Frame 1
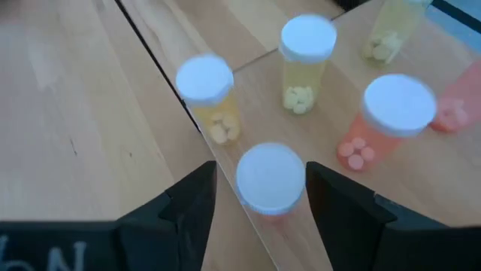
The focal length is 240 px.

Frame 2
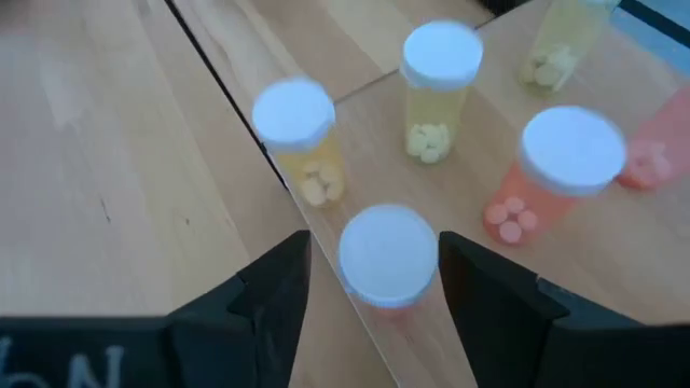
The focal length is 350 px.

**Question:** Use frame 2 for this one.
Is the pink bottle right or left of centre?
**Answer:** right

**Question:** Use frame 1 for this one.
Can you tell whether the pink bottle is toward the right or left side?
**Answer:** right

